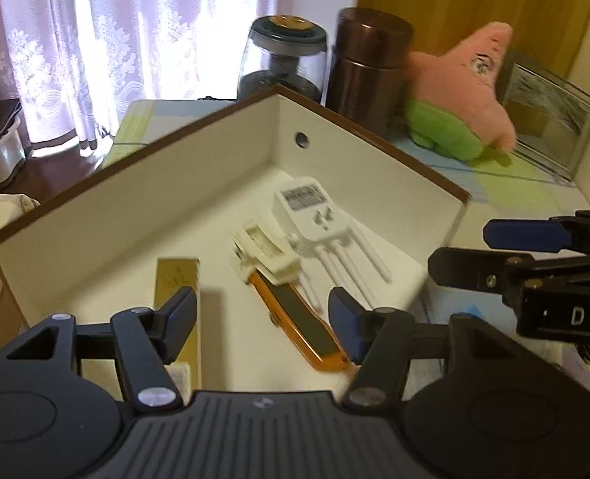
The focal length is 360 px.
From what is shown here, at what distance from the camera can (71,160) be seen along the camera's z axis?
145.1cm

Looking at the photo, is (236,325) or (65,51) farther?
(65,51)

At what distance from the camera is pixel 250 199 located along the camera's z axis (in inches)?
16.65

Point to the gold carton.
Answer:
[175,281]

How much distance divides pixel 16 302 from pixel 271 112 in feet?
1.078

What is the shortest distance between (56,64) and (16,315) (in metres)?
1.125

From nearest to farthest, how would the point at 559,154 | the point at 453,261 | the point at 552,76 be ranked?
the point at 453,261, the point at 552,76, the point at 559,154

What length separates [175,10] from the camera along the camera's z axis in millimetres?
1094

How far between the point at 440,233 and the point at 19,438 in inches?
14.62

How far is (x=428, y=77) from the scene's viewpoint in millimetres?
475

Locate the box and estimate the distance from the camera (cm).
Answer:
[223, 140], 36.1 cm

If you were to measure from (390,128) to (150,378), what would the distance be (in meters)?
0.576

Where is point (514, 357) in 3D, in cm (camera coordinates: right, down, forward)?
(5.2, 2.9, 7.1)

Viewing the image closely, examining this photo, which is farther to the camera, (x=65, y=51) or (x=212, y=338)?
(x=65, y=51)

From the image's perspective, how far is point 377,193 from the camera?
38.2cm

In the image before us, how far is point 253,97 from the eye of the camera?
14.31 inches

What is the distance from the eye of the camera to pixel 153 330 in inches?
3.89

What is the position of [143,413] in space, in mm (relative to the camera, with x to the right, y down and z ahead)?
(-27, 33, 56)

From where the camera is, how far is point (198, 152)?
1.116ft
